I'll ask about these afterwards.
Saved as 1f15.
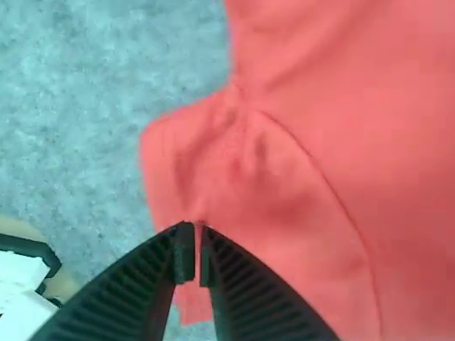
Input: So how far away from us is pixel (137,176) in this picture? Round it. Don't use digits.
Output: Seventeen centimetres.
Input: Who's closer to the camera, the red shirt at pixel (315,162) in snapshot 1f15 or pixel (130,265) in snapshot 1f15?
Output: Pixel (130,265) in snapshot 1f15.
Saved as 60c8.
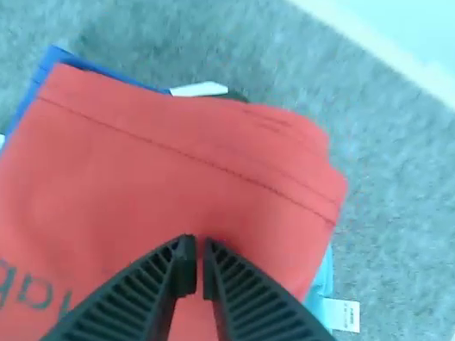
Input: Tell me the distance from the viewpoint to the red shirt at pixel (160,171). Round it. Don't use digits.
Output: Fifteen centimetres.
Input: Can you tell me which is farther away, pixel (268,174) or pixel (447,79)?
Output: Pixel (447,79).
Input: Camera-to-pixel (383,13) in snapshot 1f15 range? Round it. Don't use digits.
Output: Twelve centimetres.
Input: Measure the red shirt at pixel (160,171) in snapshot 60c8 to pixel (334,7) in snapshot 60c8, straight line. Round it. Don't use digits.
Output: Nineteen centimetres.
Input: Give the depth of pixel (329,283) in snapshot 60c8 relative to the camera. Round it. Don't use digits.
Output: Twenty centimetres.
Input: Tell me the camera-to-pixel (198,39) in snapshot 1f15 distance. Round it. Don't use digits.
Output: Fourteen centimetres.
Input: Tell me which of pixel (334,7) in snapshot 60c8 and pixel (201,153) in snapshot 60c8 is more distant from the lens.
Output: Pixel (334,7) in snapshot 60c8.
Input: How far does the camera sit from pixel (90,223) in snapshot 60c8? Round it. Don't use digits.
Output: Fifteen centimetres.
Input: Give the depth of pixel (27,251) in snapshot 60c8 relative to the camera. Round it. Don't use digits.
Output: Fourteen centimetres.
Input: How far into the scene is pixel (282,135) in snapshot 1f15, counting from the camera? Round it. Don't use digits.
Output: Fifteen centimetres.
